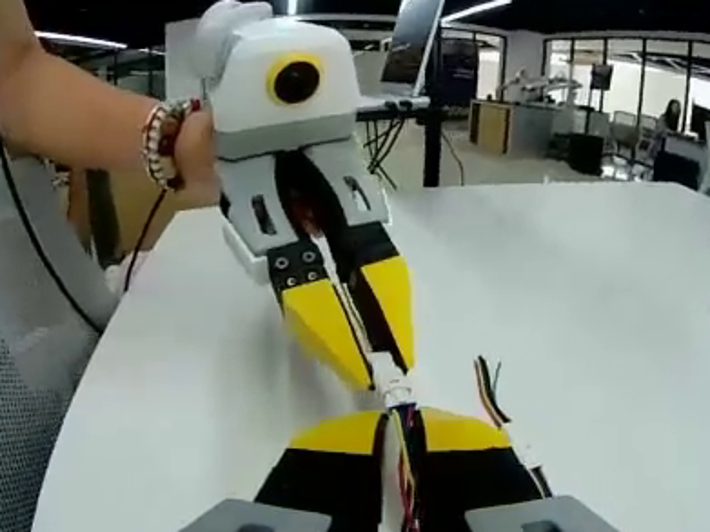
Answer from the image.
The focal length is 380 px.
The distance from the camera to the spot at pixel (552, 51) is 193.7in.
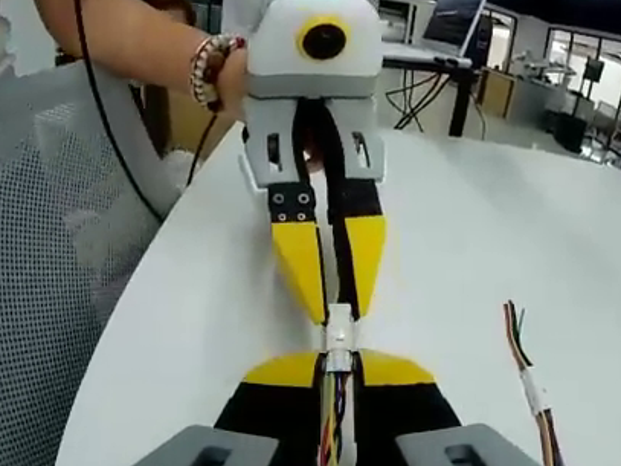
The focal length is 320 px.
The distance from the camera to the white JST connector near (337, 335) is 5.3in.
